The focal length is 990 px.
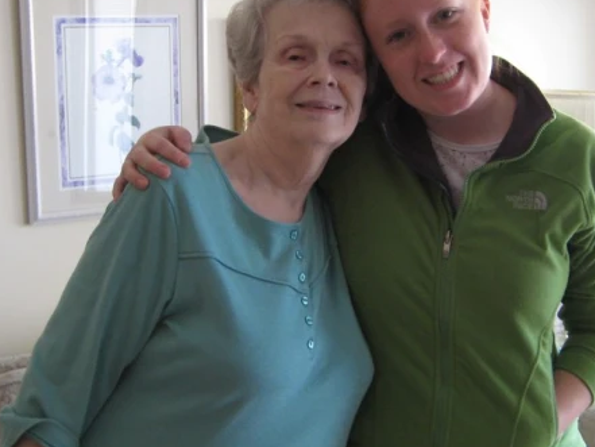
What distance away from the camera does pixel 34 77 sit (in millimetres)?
2241

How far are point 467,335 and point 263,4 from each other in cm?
53

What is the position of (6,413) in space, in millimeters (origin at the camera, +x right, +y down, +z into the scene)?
(-338, 221, 1180)

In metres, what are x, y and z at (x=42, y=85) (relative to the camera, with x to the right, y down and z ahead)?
(-0.57, -0.31, 2.26)

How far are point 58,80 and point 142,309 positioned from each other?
1.23 meters

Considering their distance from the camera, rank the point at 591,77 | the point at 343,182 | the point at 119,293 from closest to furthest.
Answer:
the point at 119,293
the point at 343,182
the point at 591,77

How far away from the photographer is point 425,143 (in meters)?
1.39

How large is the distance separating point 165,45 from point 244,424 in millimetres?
1433

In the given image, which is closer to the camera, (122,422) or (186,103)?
(122,422)

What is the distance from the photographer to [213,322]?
3.94ft

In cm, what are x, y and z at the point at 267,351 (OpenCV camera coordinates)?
(-4, 16, 122)

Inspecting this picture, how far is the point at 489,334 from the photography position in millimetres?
1317

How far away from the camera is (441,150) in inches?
55.4

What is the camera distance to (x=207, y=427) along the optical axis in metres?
1.20

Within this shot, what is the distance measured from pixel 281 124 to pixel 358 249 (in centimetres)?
21

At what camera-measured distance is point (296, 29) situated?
4.33 ft

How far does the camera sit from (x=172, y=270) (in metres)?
1.19

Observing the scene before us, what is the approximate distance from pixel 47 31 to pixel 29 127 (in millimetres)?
219

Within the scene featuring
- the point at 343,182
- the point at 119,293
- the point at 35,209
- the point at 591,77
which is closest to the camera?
the point at 119,293

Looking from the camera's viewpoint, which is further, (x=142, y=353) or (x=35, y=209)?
(x=35, y=209)

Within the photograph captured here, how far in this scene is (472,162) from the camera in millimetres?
1390

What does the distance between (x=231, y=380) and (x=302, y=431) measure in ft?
0.43

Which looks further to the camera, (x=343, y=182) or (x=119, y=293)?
(x=343, y=182)
